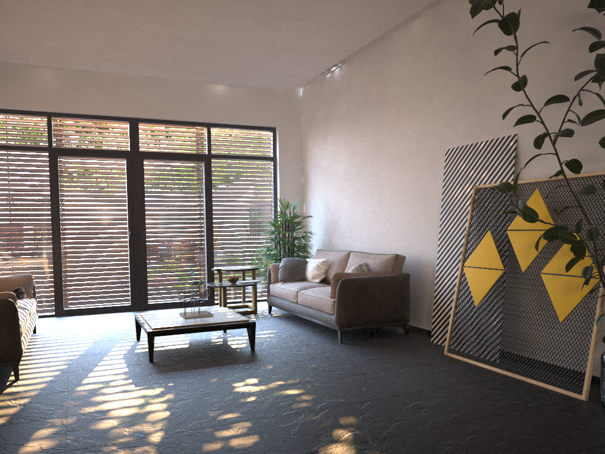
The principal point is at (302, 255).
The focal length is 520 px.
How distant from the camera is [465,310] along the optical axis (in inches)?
199

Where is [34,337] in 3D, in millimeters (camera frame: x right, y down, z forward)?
(-3117, 947, 6085)

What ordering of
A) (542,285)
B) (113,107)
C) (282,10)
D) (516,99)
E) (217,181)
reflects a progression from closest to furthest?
1. (542,285)
2. (516,99)
3. (282,10)
4. (113,107)
5. (217,181)

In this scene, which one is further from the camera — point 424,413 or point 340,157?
point 340,157

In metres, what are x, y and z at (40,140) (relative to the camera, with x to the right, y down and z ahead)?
(-3.72, -1.64, 7.42)

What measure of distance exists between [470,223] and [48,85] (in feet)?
19.7

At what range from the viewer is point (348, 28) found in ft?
19.0

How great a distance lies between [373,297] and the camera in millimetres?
5599

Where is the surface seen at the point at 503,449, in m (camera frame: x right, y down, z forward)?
(1.09, 1.05, 2.84)

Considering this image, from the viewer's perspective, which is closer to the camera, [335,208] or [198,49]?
[198,49]

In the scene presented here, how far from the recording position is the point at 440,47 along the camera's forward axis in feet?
18.1

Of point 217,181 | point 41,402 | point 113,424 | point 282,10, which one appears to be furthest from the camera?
point 217,181

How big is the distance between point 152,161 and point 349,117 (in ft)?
10.1

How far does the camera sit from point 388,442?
9.70ft

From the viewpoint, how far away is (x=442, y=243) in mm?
5424

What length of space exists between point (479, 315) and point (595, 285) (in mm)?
1123

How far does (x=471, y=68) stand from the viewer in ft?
16.7

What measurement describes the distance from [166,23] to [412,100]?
2.83m

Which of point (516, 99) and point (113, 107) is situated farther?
point (113, 107)

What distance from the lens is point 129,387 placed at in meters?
4.07

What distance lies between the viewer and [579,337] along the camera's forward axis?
4.11 metres

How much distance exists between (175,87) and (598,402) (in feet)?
22.7

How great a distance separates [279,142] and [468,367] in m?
5.37
